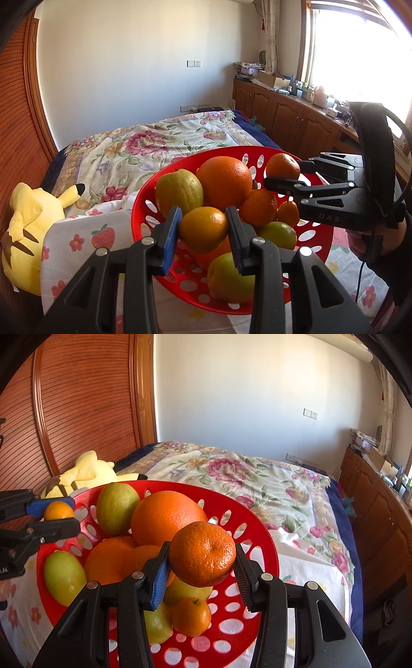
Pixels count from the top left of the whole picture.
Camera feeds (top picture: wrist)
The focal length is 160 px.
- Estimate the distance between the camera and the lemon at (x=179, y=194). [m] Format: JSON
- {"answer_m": 0.161}
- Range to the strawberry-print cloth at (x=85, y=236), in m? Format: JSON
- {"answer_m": 0.203}
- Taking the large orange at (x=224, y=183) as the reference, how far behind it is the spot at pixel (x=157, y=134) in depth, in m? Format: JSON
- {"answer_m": 0.833}
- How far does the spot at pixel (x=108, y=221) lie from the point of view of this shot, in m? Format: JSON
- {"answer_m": 0.236}
